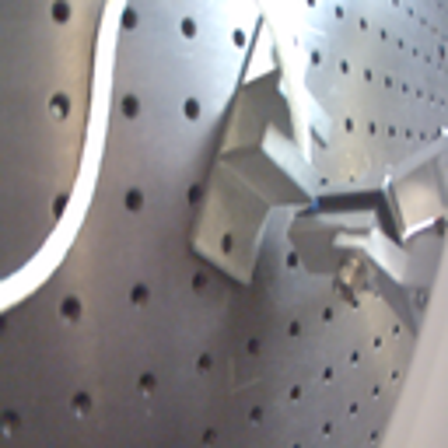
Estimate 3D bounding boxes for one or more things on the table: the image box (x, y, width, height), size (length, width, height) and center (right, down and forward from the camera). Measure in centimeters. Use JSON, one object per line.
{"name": "metal bracket", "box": [192, 46, 126, 238], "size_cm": [7.0, 4.8, 2.8], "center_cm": [2.3, -1.5, 14.4]}

